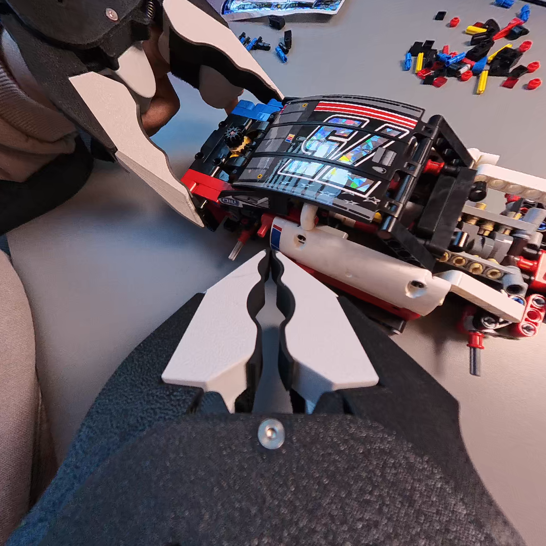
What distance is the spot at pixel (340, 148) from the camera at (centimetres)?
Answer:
11.7
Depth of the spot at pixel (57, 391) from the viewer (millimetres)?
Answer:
179
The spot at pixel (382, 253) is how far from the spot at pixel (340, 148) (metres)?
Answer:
0.058
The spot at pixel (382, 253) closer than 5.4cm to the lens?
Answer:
Nope
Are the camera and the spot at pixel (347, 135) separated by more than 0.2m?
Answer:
Nope
